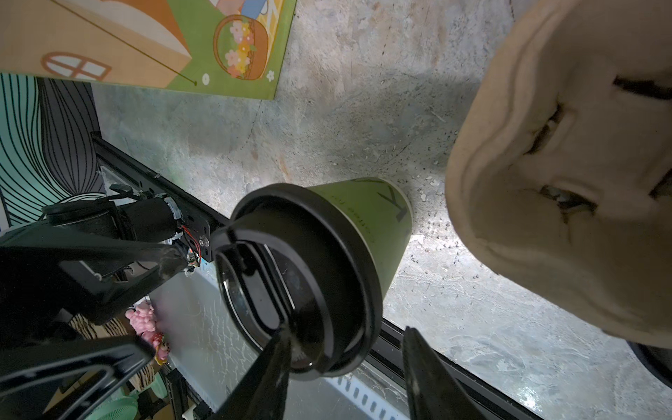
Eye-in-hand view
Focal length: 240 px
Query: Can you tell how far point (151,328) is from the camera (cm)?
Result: 56.2 centimeters
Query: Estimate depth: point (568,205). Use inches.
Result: 4.4 inches
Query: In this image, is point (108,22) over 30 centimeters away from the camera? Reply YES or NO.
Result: NO
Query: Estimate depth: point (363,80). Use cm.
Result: 17.8 centimeters
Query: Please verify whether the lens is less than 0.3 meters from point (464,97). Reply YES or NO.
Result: YES
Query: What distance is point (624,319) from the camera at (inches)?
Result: 3.2 inches
